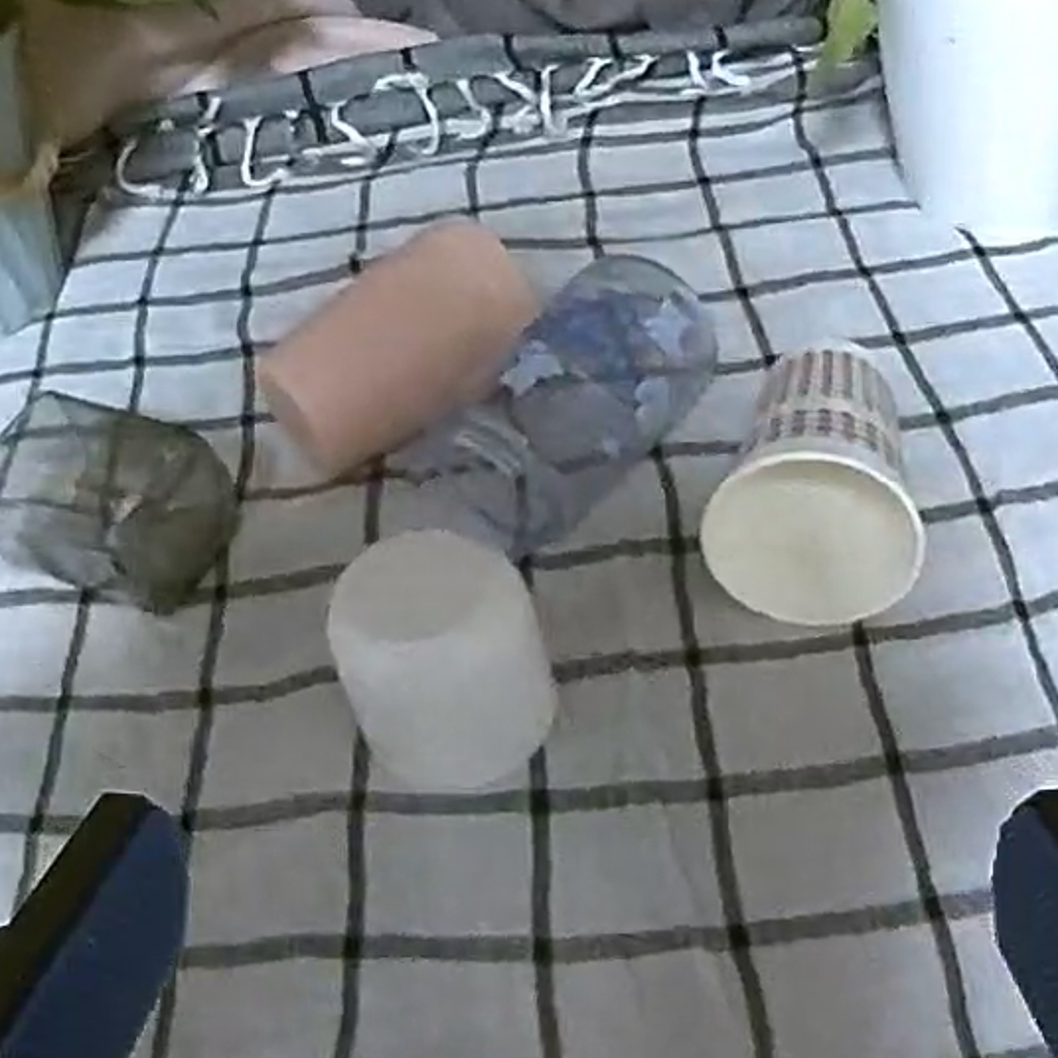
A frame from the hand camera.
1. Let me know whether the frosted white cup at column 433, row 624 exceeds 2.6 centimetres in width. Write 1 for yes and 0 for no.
1
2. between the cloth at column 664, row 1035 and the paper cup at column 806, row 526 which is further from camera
the paper cup
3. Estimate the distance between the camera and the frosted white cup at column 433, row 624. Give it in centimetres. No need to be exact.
36 centimetres
